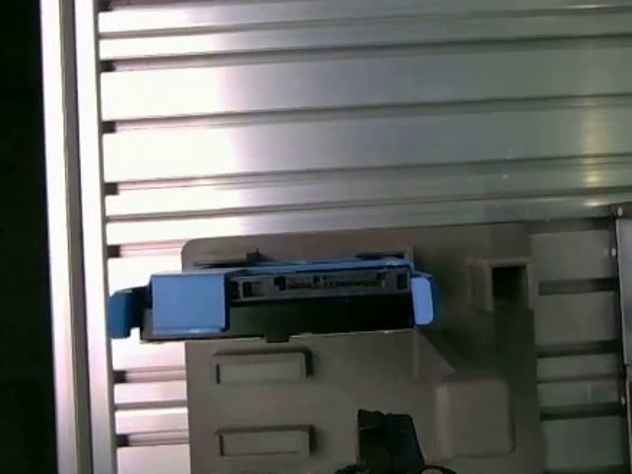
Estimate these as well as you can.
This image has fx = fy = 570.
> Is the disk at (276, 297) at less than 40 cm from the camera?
yes
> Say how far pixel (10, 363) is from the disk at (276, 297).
Around 116.6 cm.
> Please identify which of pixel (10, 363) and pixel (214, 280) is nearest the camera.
Pixel (214, 280) sits closer.
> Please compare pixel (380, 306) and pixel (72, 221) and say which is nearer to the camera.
Pixel (380, 306), I think.
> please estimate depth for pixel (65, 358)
Roughly 37.1 cm.
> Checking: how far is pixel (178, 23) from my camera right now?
Its depth is about 36.9 cm.
